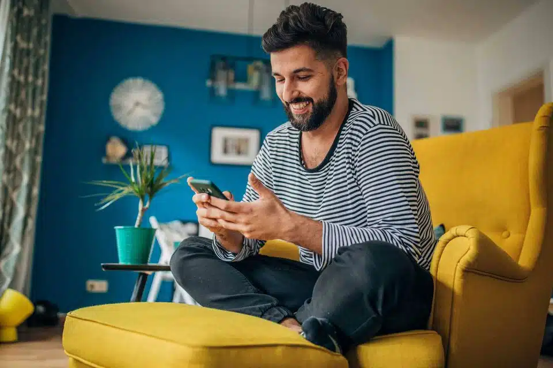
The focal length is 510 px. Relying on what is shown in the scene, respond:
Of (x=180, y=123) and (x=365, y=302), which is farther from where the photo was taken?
(x=180, y=123)

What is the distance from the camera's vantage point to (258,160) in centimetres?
177

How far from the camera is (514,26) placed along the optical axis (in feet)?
15.1

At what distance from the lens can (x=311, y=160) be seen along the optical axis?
1.57 metres

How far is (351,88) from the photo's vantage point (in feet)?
17.0

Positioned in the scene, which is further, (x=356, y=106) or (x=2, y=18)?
(x=2, y=18)

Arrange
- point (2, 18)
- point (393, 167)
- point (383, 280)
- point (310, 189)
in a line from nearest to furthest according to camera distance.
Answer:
point (383, 280) → point (393, 167) → point (310, 189) → point (2, 18)

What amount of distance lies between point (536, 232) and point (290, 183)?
28.0 inches

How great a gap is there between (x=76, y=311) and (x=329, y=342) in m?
0.67

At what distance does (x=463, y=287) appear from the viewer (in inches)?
46.4

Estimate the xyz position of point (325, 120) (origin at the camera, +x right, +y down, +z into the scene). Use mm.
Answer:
(150, -194, 1562)

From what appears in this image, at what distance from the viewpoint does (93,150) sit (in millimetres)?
4719

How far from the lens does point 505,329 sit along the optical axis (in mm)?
1256

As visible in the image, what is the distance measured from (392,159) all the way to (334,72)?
0.42 m

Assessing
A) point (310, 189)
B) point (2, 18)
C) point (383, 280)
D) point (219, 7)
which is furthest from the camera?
point (219, 7)

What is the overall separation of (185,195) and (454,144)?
3289 millimetres

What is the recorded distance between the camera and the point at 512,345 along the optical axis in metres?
1.27

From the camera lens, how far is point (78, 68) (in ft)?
15.7

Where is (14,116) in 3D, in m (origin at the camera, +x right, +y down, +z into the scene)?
(-1.96, -0.51, 3.82)

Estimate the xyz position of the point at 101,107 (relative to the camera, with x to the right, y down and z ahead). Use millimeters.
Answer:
(-1635, -717, 4770)

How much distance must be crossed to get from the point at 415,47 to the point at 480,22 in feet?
2.12

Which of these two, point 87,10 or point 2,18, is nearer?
point 2,18

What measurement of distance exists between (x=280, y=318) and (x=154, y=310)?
1.01 ft
